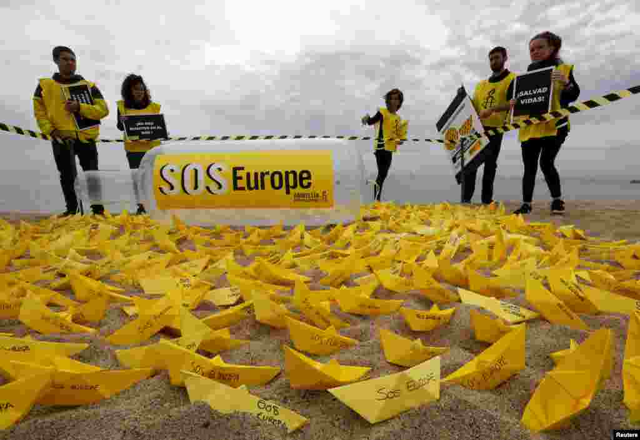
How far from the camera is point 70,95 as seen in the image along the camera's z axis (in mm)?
4230

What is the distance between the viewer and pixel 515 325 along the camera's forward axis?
3.29 ft

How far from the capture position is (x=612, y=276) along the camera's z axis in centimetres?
147

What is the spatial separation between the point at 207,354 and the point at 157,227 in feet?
7.28

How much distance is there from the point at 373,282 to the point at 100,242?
2.01 m

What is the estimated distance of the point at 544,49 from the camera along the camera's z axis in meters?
3.89

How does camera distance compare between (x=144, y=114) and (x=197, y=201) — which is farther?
(x=144, y=114)

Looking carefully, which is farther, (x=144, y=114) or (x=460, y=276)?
(x=144, y=114)

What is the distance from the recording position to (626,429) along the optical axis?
2.03 feet

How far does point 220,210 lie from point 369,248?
1.52 metres

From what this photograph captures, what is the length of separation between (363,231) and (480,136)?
3.35m

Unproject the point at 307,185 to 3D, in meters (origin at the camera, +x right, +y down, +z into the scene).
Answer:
(-0.11, -0.30, 2.89)

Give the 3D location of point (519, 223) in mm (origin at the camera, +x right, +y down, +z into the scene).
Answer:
(1698, 32, 2857)

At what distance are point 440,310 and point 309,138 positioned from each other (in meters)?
2.39

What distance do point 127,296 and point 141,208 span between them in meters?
4.06

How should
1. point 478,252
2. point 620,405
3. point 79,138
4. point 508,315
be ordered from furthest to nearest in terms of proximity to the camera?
point 79,138, point 478,252, point 508,315, point 620,405

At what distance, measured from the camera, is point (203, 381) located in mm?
720

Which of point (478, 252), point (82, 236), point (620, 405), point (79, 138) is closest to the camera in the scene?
point (620, 405)

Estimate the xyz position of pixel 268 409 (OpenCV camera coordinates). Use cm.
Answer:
(-10, 38, 67)

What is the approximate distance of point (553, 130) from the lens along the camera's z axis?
3.88 metres

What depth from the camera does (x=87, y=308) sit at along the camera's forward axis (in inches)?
47.4

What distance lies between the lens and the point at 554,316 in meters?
1.04

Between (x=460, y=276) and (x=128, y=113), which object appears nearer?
(x=460, y=276)
